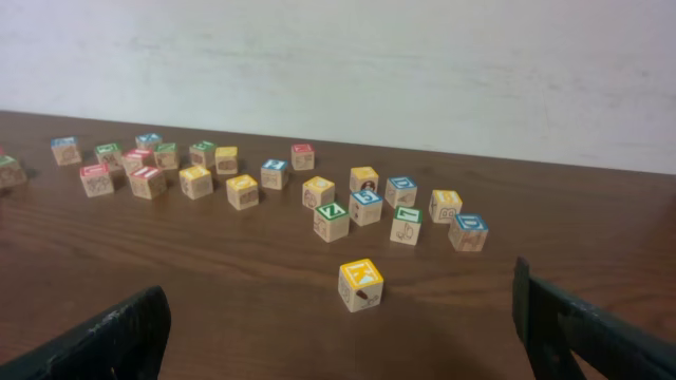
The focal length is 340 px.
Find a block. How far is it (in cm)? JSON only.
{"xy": [468, 231], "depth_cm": 36.7}
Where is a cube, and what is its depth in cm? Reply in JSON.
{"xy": [360, 278], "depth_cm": 29.7}
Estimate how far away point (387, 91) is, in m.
0.572
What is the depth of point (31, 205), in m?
0.411
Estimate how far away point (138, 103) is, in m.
0.636
